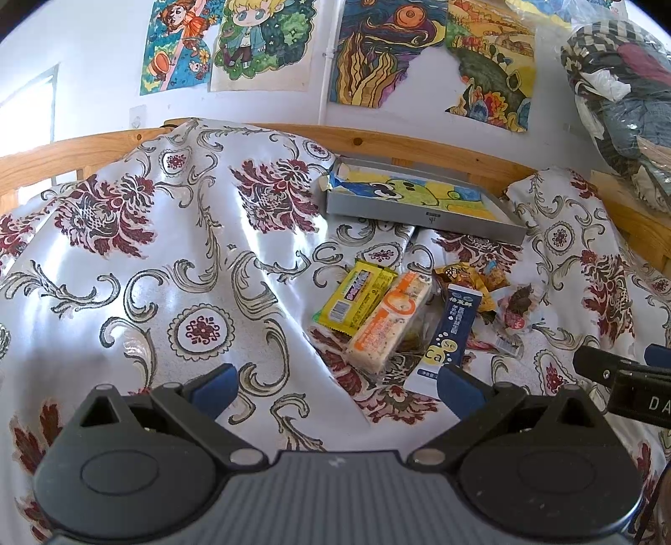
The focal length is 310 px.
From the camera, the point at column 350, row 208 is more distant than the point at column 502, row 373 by 20 centimeters.
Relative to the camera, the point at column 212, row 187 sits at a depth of 38 centimeters.
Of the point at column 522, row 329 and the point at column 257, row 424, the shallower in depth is the point at column 257, row 424.
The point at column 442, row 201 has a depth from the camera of 60 centimeters.
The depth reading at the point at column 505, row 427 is 7 centimeters.
